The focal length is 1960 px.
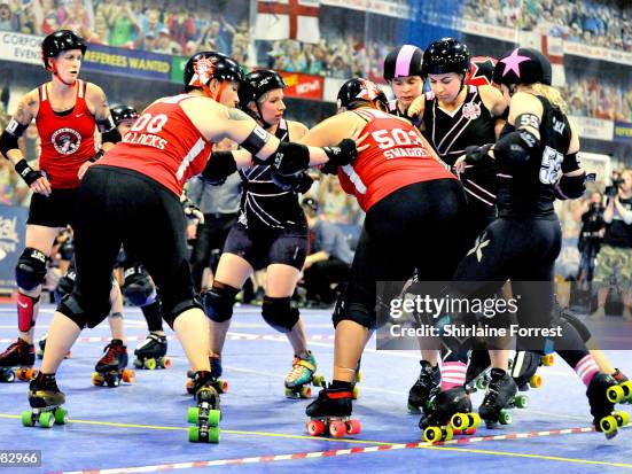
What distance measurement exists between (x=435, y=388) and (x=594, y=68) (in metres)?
27.9

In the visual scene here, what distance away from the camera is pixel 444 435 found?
7313mm

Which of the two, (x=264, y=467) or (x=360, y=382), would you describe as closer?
(x=264, y=467)

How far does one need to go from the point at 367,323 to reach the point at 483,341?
117cm

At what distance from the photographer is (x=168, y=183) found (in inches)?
290

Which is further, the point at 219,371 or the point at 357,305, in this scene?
the point at 219,371

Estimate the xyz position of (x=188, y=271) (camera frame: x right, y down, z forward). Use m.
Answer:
(-0.48, 0.13, 7.44)

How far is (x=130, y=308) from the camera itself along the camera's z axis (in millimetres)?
21185

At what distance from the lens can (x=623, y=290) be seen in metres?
24.3

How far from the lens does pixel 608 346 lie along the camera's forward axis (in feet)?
54.9

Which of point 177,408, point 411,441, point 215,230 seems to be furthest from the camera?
point 215,230

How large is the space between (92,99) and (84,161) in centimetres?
36

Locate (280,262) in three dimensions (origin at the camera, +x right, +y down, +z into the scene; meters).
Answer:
(-0.18, 0.13, 9.80)

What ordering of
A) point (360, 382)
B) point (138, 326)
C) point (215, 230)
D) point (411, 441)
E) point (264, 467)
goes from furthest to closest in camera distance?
point (215, 230) → point (138, 326) → point (360, 382) → point (411, 441) → point (264, 467)

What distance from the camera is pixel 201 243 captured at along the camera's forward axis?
779 inches

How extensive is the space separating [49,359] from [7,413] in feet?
2.35

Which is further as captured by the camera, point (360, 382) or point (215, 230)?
point (215, 230)

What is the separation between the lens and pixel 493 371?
8595 millimetres

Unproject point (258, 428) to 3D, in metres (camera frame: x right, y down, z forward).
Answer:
(-0.23, 0.76, 7.82)

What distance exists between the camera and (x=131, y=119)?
11389 mm

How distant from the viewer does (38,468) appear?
5964mm

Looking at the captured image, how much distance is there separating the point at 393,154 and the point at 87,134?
125 inches

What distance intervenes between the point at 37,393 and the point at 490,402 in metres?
1.91
